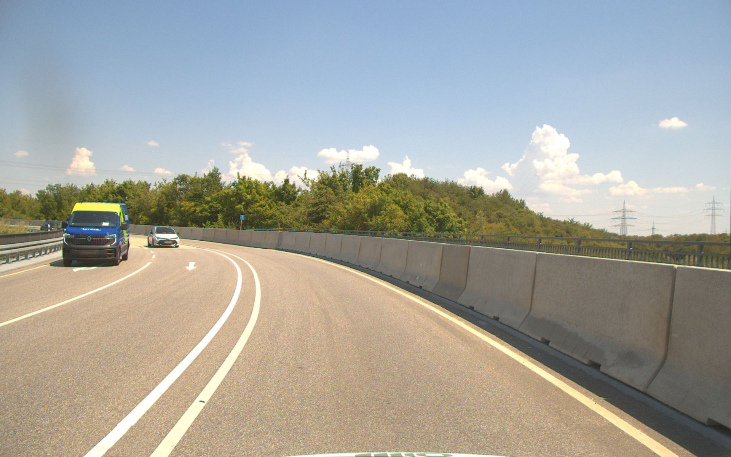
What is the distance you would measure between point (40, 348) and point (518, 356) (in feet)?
19.6

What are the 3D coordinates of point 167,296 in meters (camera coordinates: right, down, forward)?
(-4.63, 1.56, 13.95)

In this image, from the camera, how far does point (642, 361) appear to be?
5.88m

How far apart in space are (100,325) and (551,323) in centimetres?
684

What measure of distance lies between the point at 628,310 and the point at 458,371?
1.86 metres

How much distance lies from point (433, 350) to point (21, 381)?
4561mm

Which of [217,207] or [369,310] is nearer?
[369,310]

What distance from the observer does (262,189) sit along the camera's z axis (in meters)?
75.9

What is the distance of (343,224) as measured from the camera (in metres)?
45.2

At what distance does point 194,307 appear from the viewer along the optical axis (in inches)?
475

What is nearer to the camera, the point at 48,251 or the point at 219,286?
the point at 219,286

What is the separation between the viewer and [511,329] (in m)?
9.31

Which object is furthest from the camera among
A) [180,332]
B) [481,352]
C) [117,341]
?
[180,332]

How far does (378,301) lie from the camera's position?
42.6 feet

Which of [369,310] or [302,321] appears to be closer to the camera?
[302,321]

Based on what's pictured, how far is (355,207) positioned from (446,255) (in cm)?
2978

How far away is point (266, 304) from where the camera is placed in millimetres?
12356

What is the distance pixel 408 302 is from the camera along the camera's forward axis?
41.8 feet

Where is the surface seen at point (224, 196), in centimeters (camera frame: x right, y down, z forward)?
(-1846, -336, 7703)

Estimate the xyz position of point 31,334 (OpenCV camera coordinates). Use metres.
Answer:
(-4.78, 1.47, 8.65)

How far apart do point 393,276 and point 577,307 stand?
11454 mm

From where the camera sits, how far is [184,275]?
19.8 m

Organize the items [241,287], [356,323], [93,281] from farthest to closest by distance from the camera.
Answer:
1. [93,281]
2. [241,287]
3. [356,323]
